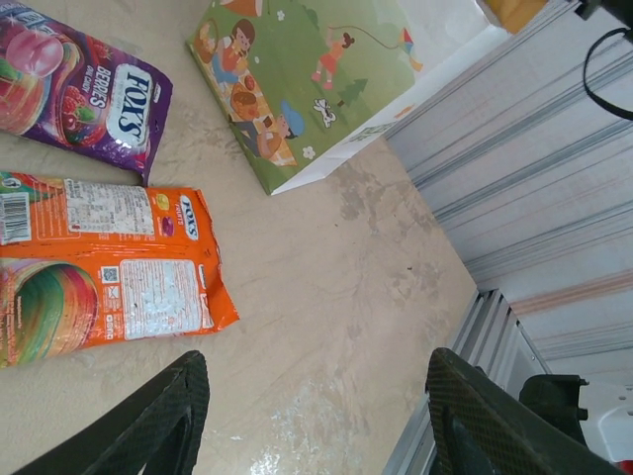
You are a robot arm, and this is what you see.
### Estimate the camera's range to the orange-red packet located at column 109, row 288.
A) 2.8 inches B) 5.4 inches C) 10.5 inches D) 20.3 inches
C

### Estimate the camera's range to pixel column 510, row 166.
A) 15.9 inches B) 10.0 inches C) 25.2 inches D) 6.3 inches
C

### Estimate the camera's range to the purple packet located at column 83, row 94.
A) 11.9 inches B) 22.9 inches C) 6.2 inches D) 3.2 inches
A

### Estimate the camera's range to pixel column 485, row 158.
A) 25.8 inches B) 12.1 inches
A

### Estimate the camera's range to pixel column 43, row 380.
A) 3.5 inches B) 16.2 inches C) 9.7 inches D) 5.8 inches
C

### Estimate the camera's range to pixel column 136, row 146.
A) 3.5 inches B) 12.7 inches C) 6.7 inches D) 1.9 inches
B

